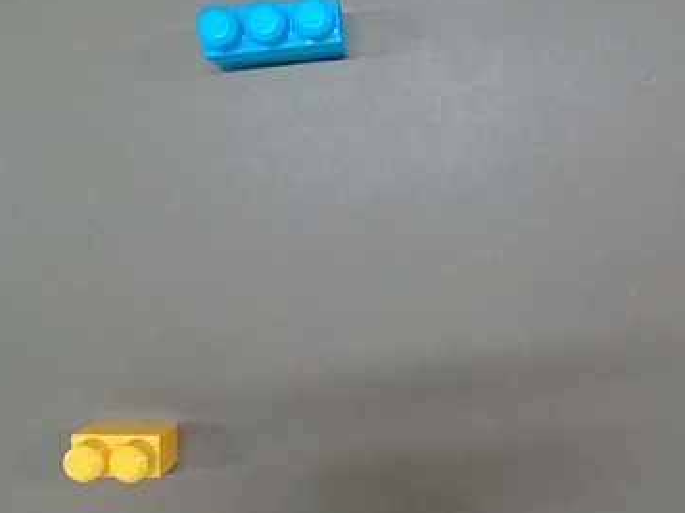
(1) For a robot that picked up the longer blue block located at (x=263, y=33), which way would it carry it to reach the yellow block located at (x=131, y=452), left or right in the frame?
Solution: left
(2) Considering only the vertical axis of the image, is the yellow block located at (x=131, y=452) down or up from the longer blue block located at (x=263, y=33)?
Solution: down
